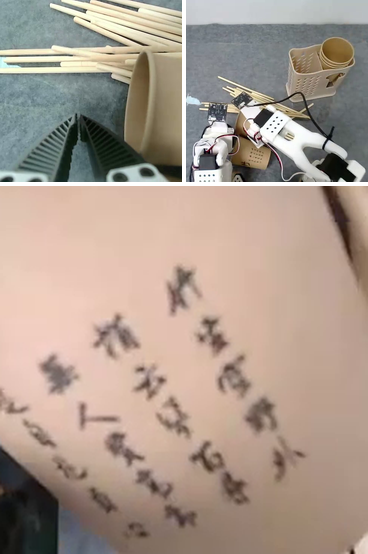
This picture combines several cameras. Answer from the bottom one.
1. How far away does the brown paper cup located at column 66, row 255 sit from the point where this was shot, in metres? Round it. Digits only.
0.08
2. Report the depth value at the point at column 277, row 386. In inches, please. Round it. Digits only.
4
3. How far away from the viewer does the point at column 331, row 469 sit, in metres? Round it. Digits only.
0.11
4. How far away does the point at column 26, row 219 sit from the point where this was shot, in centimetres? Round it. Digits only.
7
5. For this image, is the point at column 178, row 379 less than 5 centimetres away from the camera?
No.
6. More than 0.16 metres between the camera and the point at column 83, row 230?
No.
